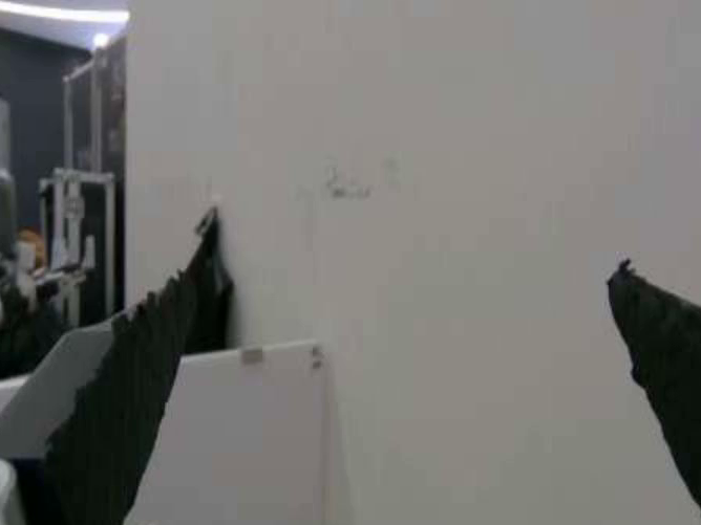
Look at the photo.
How far does the camera sit from the wall at [510, 179] in centimetres? Just the number. 77.1
whether point [401, 521] is farther from the viewer than point [603, 515] Yep
What distance separates point [472, 429] from the camera in centimetres? Just the number. 80.9
Let me know the depth of point [225, 304]. In centimetres, please. Just the number. 137.7
What's farther from the viewpoint: point [181, 4] or point [297, 140]? point [181, 4]
What's the distance to point [554, 446] from the camera position in centimetres? Just the number. 70.9
